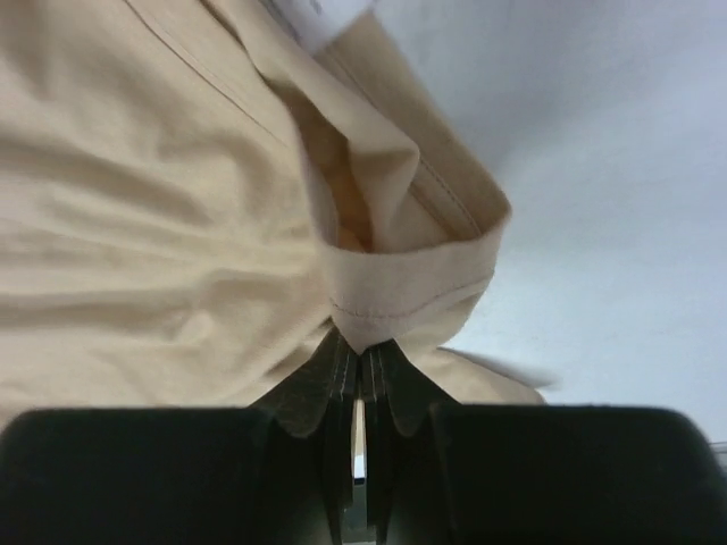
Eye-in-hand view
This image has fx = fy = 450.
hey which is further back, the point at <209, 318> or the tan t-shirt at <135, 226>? the point at <209, 318>
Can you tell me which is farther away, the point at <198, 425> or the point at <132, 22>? the point at <132, 22>
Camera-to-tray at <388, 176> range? not in this picture
